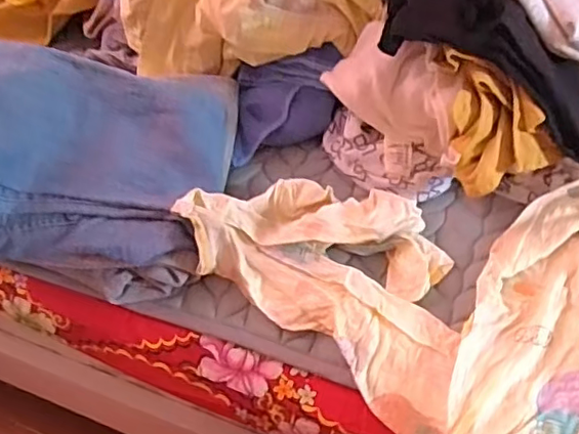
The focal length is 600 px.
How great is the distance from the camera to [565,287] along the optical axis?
18.82 inches

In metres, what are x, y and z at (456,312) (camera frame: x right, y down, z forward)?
(0.137, 0.080, 0.481)

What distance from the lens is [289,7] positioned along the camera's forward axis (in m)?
0.580

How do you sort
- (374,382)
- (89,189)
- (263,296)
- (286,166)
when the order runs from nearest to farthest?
(374,382), (263,296), (89,189), (286,166)

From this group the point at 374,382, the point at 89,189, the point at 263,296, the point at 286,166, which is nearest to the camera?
the point at 374,382

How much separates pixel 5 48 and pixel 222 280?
0.281 metres

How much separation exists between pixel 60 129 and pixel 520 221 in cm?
42.1

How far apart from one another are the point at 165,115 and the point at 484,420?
388 millimetres

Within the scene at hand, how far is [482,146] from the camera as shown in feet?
1.655

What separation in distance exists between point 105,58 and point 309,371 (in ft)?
1.423

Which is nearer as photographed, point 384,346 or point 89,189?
point 384,346

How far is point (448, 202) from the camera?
22.42 inches

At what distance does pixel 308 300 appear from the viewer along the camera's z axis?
48.6 centimetres

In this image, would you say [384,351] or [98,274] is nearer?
[384,351]

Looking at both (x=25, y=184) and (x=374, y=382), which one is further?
(x=25, y=184)

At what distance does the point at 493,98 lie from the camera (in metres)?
0.498

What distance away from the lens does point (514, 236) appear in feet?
1.700

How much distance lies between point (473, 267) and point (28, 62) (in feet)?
1.424

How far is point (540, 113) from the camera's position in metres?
0.502

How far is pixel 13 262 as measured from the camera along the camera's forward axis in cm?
55.7

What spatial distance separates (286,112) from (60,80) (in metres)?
0.212

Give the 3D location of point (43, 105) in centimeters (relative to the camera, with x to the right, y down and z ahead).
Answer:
(-22.0, -9.5, 56.5)

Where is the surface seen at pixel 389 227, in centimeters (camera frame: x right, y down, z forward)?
(8.6, 1.1, 51.3)
